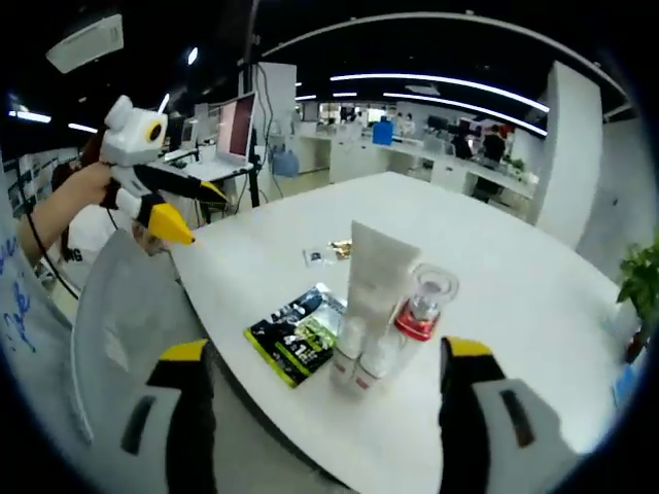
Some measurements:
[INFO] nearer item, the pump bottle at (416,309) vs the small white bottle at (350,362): pump bottle
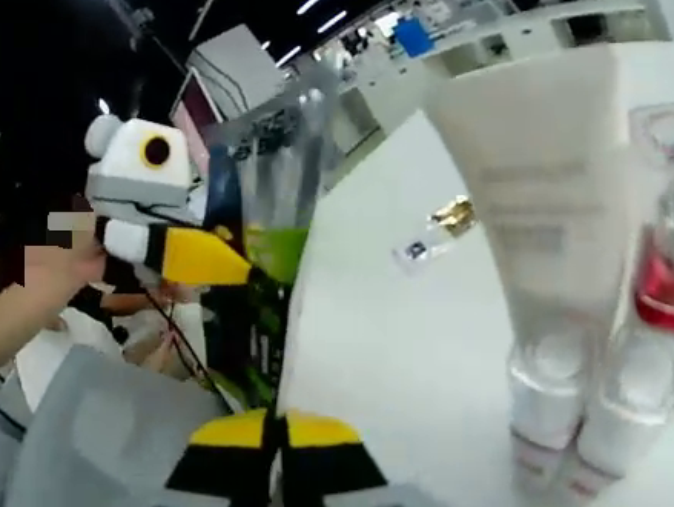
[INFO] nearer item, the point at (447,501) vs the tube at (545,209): tube at (545,209)
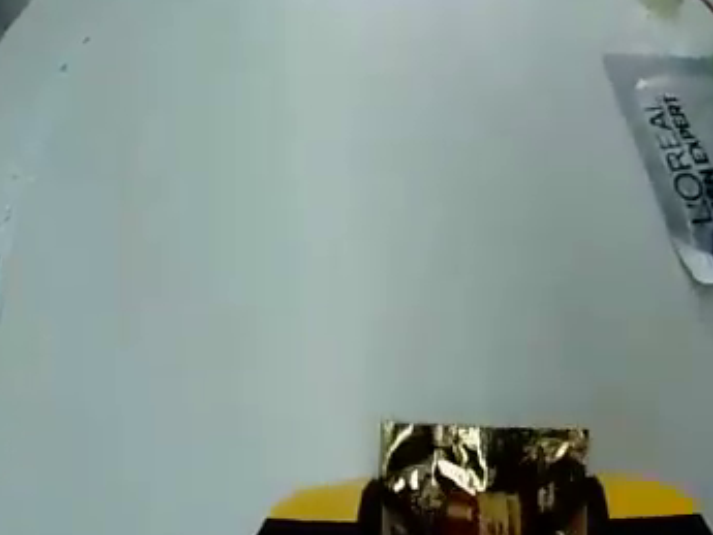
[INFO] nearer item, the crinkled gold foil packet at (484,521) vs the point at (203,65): crinkled gold foil packet at (484,521)
